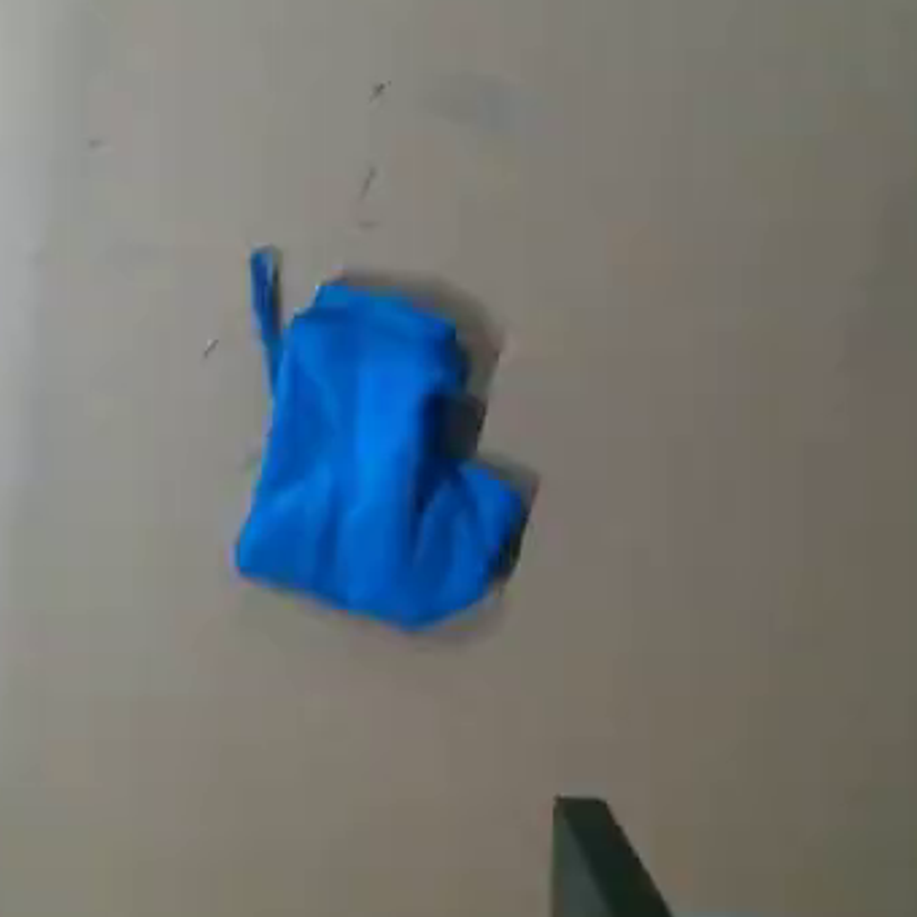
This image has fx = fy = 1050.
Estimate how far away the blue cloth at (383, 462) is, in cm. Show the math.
Real span ≈ 14.8 cm
Edge pixels: (375, 617), (393, 294)
Span in pixels = √((393 − 375)² + (617 − 294)²) = 324 px
Distance from the camera = focal length × real span ÷ span in pixels = 1050 × 14.8 ÷ 324 = 48.0 cm
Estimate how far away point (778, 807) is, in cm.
54.0
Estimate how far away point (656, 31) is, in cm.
43.4
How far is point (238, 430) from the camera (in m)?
0.481
